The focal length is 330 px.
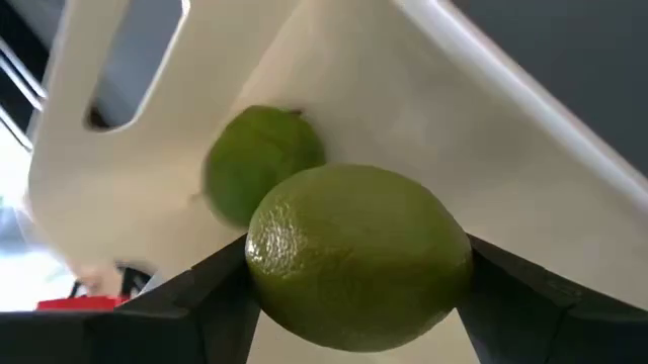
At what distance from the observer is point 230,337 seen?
0.074 meters

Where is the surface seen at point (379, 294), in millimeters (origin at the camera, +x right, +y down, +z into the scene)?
(11, 24, 70)

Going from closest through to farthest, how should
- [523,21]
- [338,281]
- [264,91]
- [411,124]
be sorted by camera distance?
[338,281] → [523,21] → [411,124] → [264,91]

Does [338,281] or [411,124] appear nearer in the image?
[338,281]

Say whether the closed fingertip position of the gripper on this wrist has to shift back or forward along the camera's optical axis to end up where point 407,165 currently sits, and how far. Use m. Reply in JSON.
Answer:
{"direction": "forward", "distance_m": 0.027}

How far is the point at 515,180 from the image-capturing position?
0.121 meters

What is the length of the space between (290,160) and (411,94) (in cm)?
5.5

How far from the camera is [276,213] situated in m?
0.078

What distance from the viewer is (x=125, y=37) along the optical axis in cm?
18.8

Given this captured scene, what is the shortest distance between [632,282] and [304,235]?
12.5 centimetres

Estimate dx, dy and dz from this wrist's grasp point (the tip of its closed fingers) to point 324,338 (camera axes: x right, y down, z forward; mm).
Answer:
(-11, 17, -33)

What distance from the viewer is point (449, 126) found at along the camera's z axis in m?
0.124

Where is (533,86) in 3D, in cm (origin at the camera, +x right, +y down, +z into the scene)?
(7.0, -3.4, 11.0)

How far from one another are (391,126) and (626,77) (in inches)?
2.93

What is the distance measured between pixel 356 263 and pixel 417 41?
0.089 m

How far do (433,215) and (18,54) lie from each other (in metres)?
0.293

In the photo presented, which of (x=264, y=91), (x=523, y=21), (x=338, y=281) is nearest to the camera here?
(x=338, y=281)

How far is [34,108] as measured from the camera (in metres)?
0.238

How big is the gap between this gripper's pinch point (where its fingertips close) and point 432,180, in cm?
4.6

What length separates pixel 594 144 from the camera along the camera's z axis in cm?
10.8

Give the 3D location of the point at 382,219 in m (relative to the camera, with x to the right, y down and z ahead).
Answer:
(0.012, 0.008, 0.073)

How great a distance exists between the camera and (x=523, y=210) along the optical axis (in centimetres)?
12.3

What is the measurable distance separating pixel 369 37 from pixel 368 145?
4.2cm

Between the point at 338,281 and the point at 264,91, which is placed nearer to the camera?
the point at 338,281

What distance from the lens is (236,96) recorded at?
0.536 ft

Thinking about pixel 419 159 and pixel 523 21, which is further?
pixel 419 159

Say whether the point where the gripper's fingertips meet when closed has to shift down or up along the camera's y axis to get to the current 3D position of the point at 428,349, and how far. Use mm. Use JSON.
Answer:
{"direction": "down", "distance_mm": 64}
